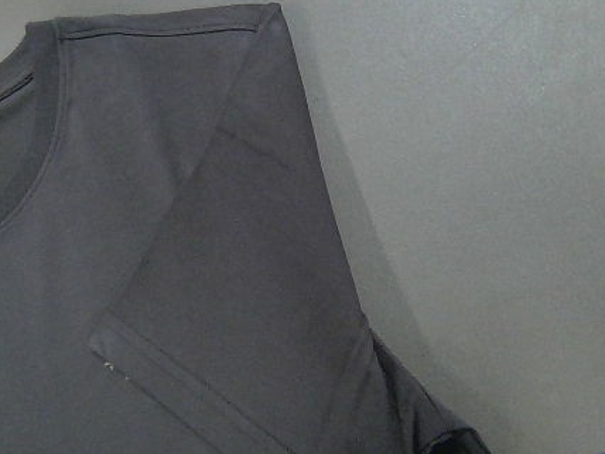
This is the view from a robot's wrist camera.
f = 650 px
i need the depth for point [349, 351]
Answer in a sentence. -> It's about 30 centimeters away.
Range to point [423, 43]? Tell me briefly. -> 32 centimeters, roughly.
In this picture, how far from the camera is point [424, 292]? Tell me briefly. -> Close to 30 centimeters.
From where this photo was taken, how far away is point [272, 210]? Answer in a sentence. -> It's roughly 33 centimeters from the lens.
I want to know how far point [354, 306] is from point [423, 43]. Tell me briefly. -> Just about 13 centimeters.
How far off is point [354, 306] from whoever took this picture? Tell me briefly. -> Roughly 31 centimeters from the viewpoint.
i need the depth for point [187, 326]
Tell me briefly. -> 33 centimeters or so.
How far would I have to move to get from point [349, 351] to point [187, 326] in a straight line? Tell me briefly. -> Best guess: 9 centimeters.
